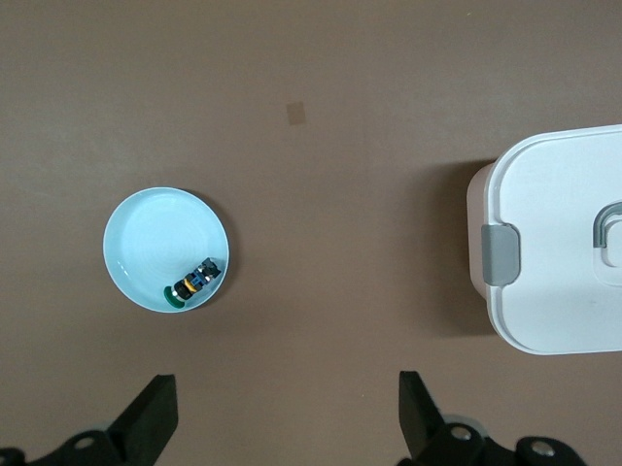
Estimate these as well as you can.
Estimate the distance that separates the spot at 81,266 and the spot at 301,374. [centimetres]
37.5

Quick one: depth of the spot at 81,266, in centimetres?
56.9

how far between the spot at 591,363 and the spot at 4,252
[centimetres]
90.4

How far away does the spot at 188,216 sit from the point where this was shot, in centimetres?
54.7

Give the depth of the spot at 301,374 relative to the camera. [centimetres]
58.0

